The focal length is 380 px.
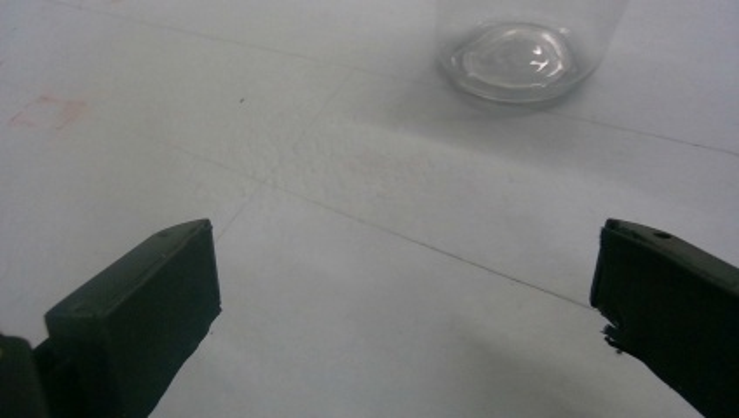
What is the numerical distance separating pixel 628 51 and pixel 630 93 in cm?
3.5

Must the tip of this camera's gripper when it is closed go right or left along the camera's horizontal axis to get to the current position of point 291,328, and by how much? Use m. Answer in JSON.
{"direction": "left", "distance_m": 0.039}

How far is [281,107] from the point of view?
218 millimetres

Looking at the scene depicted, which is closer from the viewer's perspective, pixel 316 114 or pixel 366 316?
pixel 366 316

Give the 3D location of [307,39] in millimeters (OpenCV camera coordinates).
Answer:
(-40, -115, 252)

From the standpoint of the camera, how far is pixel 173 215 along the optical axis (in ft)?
0.607

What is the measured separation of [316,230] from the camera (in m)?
0.169

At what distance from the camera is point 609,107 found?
7.42 inches

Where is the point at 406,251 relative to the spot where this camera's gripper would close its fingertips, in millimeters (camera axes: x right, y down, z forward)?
(7, 9, 46)

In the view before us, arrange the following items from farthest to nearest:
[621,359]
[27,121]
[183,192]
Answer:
1. [27,121]
2. [183,192]
3. [621,359]

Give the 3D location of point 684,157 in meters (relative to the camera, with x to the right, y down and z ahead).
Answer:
(0.141, -0.023, 0.167)

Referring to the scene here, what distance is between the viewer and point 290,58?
0.796ft

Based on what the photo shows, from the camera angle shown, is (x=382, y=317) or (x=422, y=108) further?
(x=422, y=108)

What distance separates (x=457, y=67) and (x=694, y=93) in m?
0.117

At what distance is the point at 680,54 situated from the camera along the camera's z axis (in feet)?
0.662

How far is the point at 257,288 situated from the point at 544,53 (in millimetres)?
199

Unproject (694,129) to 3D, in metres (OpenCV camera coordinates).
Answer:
(0.152, -0.037, 0.175)

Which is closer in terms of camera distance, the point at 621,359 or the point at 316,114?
the point at 621,359

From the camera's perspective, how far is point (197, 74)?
0.808 ft

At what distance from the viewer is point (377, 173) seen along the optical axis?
183 mm

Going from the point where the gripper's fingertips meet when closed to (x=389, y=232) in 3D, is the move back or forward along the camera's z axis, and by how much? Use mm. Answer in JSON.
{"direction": "forward", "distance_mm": 52}

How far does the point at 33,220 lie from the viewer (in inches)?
7.67

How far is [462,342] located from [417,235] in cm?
4.7

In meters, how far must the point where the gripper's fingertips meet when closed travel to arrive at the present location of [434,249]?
0.050

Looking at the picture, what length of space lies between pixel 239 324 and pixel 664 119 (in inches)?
8.47

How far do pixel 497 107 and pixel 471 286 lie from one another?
0.332 ft

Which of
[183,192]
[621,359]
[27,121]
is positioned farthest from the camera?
[27,121]
